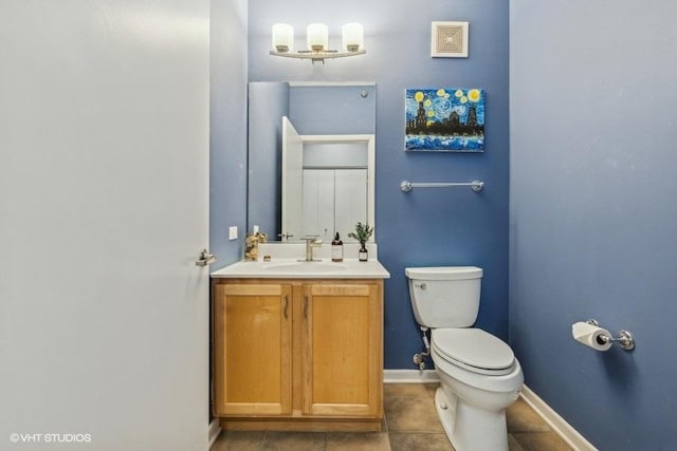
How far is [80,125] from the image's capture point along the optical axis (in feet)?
2.11

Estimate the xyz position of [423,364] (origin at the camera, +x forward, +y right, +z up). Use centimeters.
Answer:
(204, 56, -92)

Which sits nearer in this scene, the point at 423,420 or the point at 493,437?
the point at 493,437

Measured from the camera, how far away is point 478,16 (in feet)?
6.91

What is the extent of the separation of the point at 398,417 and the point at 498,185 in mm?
1584

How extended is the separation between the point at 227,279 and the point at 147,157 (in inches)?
32.7

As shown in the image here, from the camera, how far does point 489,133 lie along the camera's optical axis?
2.10 metres

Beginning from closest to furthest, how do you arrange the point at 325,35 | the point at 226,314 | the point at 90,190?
the point at 90,190, the point at 226,314, the point at 325,35

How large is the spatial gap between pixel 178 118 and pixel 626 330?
6.03 feet

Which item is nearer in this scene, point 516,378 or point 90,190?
point 90,190

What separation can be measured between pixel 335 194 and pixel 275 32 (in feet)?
3.61

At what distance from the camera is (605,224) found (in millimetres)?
1343

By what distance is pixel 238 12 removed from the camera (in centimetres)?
191

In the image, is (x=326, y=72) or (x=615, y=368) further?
(x=326, y=72)

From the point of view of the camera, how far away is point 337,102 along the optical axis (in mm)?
2098

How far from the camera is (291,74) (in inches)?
82.9

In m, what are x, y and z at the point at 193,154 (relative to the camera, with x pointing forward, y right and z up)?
(1.12, -0.52, 0.26)

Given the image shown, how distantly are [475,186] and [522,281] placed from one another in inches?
26.5

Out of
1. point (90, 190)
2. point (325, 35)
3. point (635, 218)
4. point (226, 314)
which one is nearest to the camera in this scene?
point (90, 190)

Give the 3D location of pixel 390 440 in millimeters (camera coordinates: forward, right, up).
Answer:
(1552, 261, -1077)

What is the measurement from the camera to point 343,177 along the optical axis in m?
2.08

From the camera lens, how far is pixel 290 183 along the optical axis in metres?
2.10

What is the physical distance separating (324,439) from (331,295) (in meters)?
0.73
